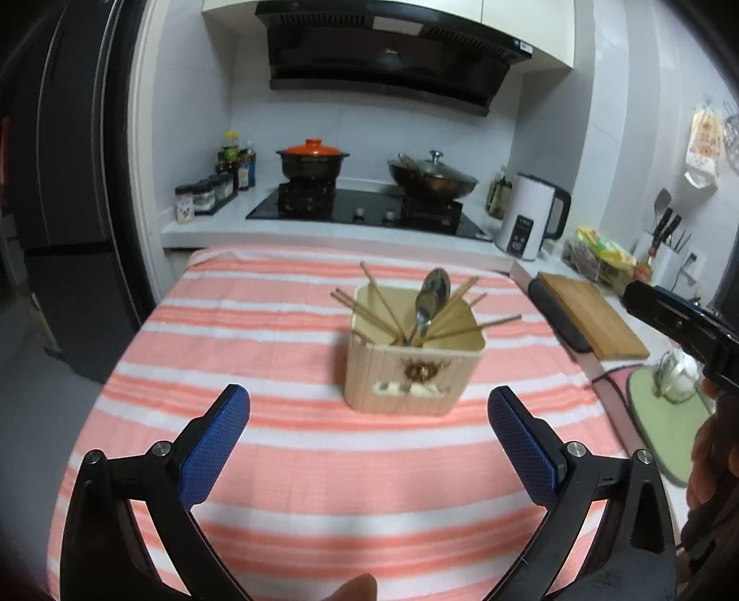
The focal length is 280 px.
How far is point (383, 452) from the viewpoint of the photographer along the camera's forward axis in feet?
1.048

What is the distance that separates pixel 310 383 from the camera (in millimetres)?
393

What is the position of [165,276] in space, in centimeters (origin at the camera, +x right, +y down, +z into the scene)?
(-60.7, -8.9, 70.0)

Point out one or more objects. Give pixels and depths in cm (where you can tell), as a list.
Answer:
- cream square utensil holder [414,375]: 31.8 cm
- green mat [665,416]
- orange-and-white striped cloth [259,352]: 42.7 cm

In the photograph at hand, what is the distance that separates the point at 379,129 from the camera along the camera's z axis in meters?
1.035

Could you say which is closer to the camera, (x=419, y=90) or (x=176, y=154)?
(x=176, y=154)

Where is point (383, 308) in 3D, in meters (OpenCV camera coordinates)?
(0.024, 0.003, 0.411)

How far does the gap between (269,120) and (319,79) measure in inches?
11.26

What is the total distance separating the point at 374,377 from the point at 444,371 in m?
0.082

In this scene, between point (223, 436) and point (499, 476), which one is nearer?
point (223, 436)

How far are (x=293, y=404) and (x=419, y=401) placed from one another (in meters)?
0.167

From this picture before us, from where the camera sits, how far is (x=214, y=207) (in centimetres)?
79.0

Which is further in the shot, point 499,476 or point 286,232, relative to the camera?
point 286,232

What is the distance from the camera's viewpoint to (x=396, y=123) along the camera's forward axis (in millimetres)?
1021

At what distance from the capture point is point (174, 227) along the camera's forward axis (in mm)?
674

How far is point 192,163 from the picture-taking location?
0.741m

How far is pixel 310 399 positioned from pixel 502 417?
317 mm

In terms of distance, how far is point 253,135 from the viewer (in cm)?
100.2
